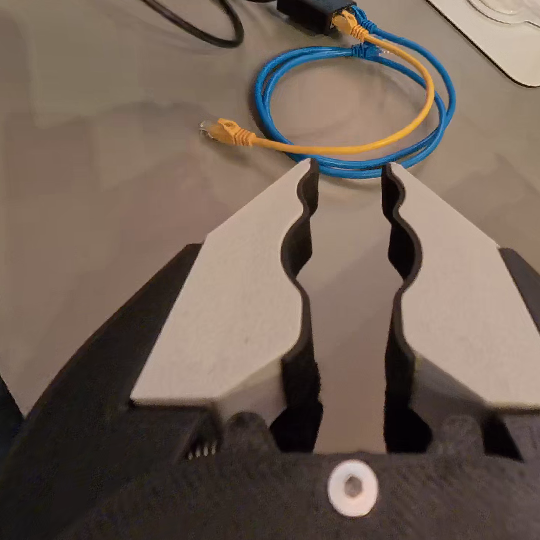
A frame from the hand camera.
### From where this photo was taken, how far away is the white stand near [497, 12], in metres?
Around 0.376 m.

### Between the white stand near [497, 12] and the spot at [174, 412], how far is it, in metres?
Around 0.502 m.

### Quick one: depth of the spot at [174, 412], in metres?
Around 0.070 m.

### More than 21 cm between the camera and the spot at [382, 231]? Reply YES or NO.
YES.

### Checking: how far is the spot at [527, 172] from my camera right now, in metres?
Around 0.317 m.

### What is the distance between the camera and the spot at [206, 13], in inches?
Around 13.5 in.

